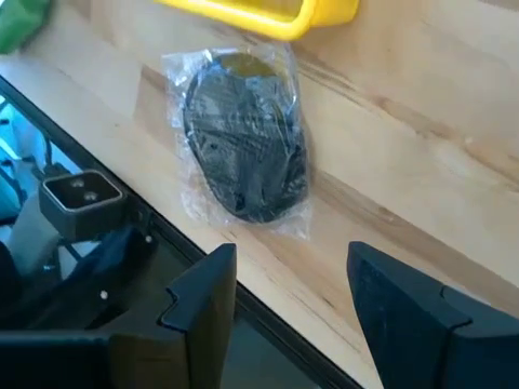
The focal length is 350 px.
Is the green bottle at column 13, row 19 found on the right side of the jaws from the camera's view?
nope
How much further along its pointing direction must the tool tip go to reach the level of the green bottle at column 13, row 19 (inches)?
The green bottle at column 13, row 19 lies ahead of the gripper tips, along the gripper axis, by 9.0 inches.
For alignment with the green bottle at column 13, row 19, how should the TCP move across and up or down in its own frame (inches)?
To line the gripper up with the green bottle at column 13, row 19 in its own frame, it should move 8.8 inches left and 3.6 inches up.
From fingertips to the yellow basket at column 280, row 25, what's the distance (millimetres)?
The separation between the fingertips and the yellow basket at column 280, row 25 measures 74 millimetres.
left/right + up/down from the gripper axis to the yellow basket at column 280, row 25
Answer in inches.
In the gripper's own frame, pointing the fingers straight at the yellow basket at column 280, row 25 calls for a shift of 0.2 inches left and 2.7 inches up.
